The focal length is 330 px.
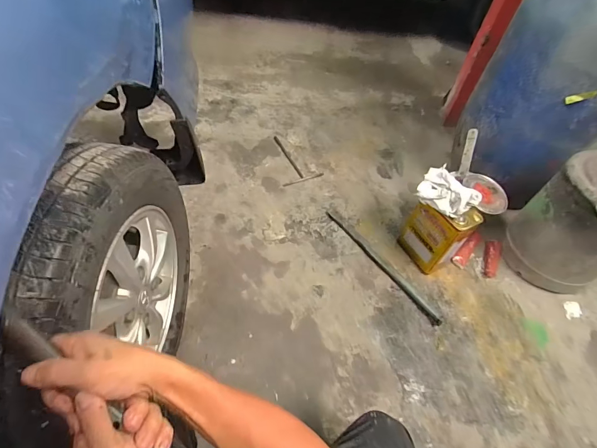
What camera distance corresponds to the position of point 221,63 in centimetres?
210.0

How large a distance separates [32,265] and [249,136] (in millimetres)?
1289

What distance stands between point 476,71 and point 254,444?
1.506m

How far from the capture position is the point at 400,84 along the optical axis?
1965mm

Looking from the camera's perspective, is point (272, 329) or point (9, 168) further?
point (272, 329)

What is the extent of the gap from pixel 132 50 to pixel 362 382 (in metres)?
0.931

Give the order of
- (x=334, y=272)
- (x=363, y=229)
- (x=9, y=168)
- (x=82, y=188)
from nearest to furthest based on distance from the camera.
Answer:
(x=9, y=168) < (x=82, y=188) < (x=334, y=272) < (x=363, y=229)

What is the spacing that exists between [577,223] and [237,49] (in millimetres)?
2105

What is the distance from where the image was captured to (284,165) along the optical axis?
1.496m

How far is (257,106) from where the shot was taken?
177.5 cm

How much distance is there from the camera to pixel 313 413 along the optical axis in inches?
34.26

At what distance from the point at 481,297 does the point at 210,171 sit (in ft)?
3.815

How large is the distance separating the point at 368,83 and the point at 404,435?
1.849m

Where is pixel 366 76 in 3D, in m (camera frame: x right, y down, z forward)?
(0.414, -0.905, 2.036)

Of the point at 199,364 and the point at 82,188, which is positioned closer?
the point at 82,188

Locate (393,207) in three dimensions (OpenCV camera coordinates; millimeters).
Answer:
(397, -69, 1389)

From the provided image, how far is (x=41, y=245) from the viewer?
42.4cm

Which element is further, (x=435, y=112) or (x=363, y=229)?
(x=435, y=112)

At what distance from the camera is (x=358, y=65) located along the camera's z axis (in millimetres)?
2120

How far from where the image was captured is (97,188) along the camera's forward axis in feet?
1.630

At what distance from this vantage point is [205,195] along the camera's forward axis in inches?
53.30

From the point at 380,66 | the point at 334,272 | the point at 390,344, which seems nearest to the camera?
the point at 390,344

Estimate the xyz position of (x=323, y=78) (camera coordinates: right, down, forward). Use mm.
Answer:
(153, -882, 2013)
